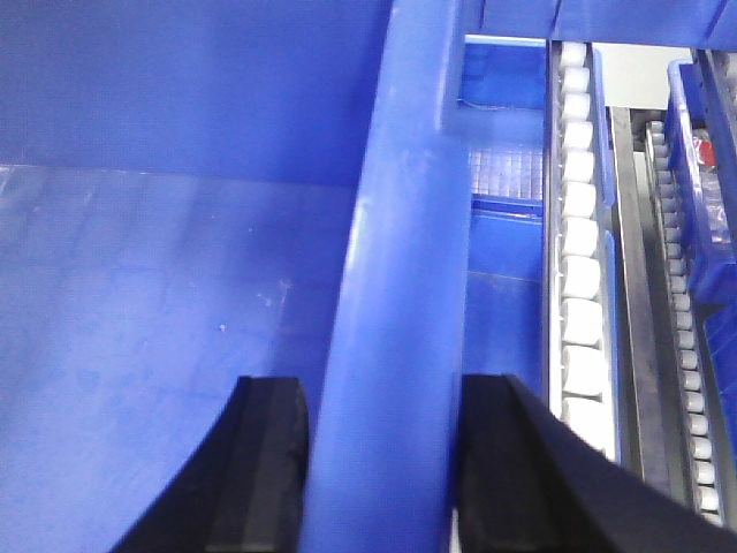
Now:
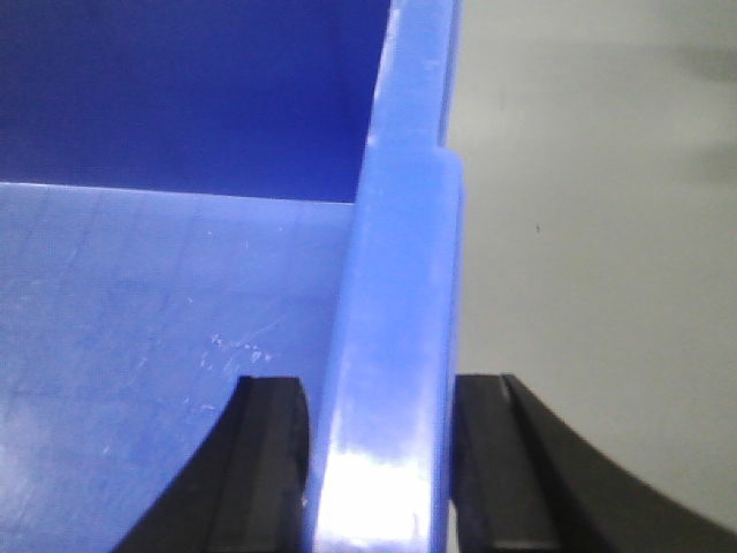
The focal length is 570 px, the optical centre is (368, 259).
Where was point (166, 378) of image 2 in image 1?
[165, 366]
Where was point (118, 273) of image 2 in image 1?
[116, 261]
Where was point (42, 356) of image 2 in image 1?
[40, 344]
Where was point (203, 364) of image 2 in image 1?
[202, 352]
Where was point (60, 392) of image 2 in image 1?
[58, 379]
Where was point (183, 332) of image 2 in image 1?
[182, 320]
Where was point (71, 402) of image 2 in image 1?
[70, 390]
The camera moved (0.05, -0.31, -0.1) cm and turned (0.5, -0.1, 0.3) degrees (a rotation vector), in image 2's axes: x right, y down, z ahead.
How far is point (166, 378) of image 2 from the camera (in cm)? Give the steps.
Same point in image 1: (165, 366)
Lens distortion: small
With the camera's turn undone = (165, 366) rotated by (-0.5, 0.1, -0.3) degrees = (166, 372)
Parallax in y = 372 − 378 = -6 px, too small to triangulate
Depth ≈ 26.7 cm
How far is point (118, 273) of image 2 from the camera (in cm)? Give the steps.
Same point in image 1: (116, 261)
Lens distortion: small
With the camera's turn undone = (116, 261) rotated by (-0.5, 0.1, -0.3) degrees = (117, 267)
Parallax in y = 267 − 273 = -6 px, too small to triangulate
Depth ≈ 30.7 cm
